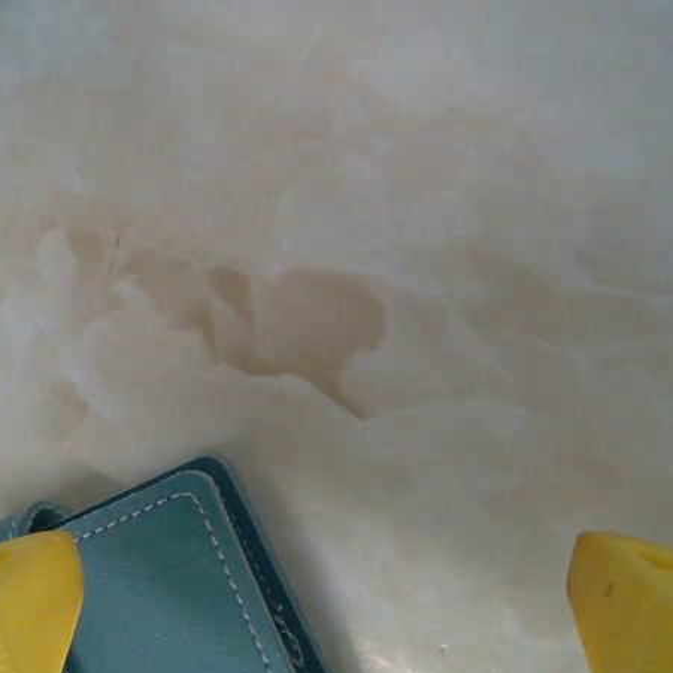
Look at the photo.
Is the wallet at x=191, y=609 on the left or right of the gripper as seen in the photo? Hmm, left.
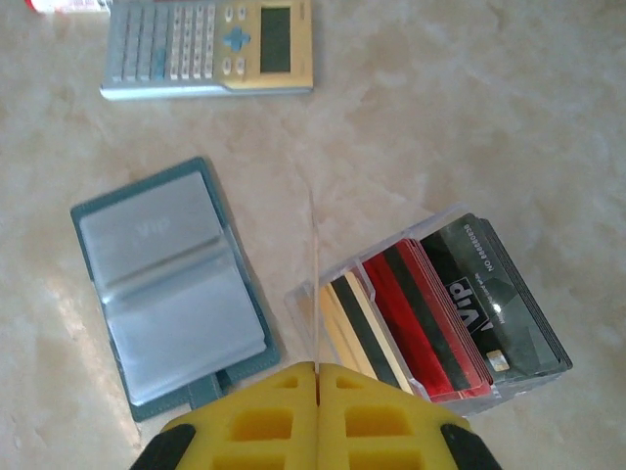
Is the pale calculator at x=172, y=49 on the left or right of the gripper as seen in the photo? Hmm, left.
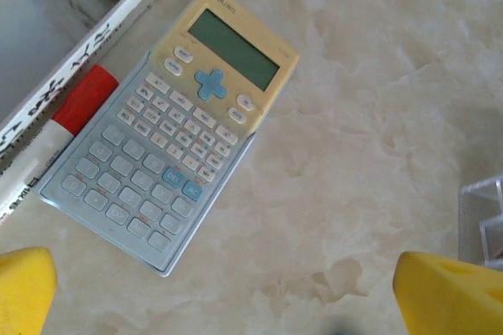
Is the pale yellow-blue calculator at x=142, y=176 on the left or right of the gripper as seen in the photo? Hmm, left.
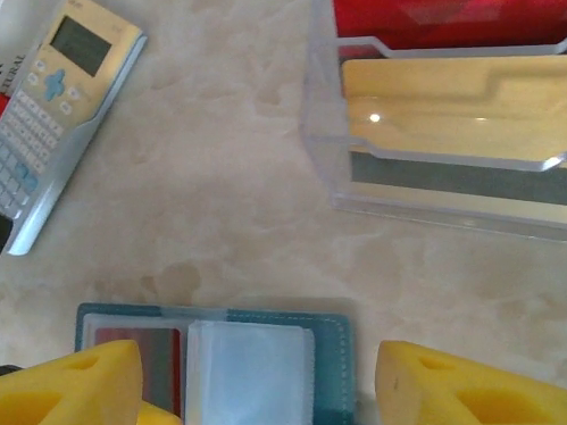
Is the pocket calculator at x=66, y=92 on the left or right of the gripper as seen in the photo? Hmm, left.
